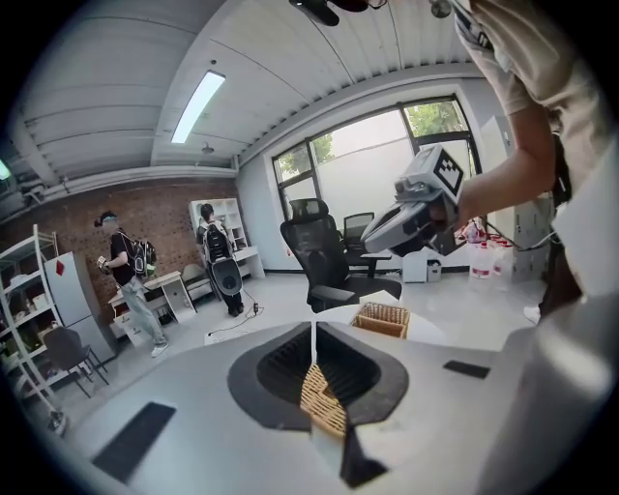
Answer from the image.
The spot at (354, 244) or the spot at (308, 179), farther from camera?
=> spot at (308, 179)
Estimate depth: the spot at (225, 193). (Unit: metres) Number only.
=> 3.08
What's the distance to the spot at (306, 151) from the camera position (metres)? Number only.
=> 2.53
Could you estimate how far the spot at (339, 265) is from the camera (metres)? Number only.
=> 1.14
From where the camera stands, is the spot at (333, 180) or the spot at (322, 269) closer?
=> spot at (322, 269)
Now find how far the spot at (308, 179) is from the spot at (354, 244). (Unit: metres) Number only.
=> 1.60
